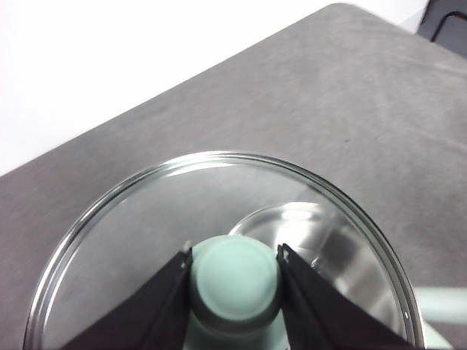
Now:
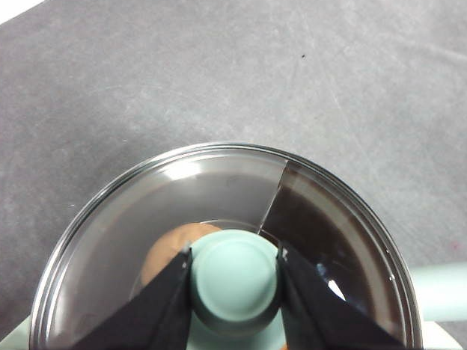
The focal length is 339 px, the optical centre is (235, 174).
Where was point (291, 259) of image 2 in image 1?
on the gripper
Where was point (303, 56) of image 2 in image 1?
[347, 141]
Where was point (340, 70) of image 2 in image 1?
[374, 153]
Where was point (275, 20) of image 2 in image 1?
[326, 113]
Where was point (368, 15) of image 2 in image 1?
[397, 113]
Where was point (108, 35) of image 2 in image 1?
[208, 118]
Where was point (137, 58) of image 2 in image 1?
[227, 135]
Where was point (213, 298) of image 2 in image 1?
moved
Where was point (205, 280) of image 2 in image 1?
moved
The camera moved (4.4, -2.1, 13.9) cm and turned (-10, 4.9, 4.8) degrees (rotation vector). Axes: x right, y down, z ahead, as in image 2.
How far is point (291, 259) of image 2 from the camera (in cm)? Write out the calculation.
Same point in image 1: it moves with the camera, so can't triangulate
Estimated depth ≈ 10.6 cm
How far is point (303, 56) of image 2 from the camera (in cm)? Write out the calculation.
Same point in image 1: (347, 141)
Lens distortion: small
With the camera's turn undone = (347, 141) rotated by (10, -4.9, -4.8) degrees = (313, 73)
Shift in y = 73 - 56 = 17 px
Pixels from centre = 73 - 174 = -101 px
Depth = (focal length · move down - pixels from centre · move ahead) / shift = (339 · (-2.1) - (-101) · 13.9) / 17 = (-711.9 - (-1403.9)) / 17 = 692 / 17 = 40.7 cm
